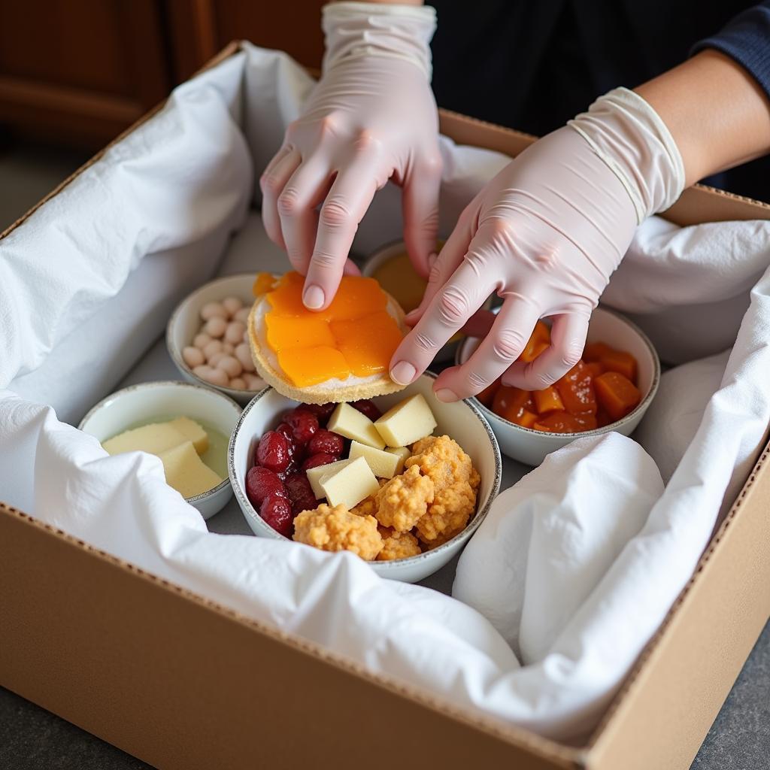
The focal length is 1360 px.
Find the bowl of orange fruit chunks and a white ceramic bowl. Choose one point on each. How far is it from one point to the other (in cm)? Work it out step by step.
Bowl of orange fruit chunks: pixel (576, 392), depth ≈ 73.3 cm
White ceramic bowl: pixel (447, 422), depth ≈ 72.5 cm
Gap in the image plane ≈ 7.2 cm
Depth gap = 73.3 − 72.5 = 0.8 cm
Total distance = √(gap in the image plane² + depth gap²) = √(7.2² + 0.8²) = 7.2 cm
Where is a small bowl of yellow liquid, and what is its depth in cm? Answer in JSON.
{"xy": [173, 436], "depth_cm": 73.4}
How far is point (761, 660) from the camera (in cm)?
74.3
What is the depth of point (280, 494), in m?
0.68
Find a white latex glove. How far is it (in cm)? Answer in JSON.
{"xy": [545, 246], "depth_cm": 69.4}
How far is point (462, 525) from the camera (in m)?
0.67
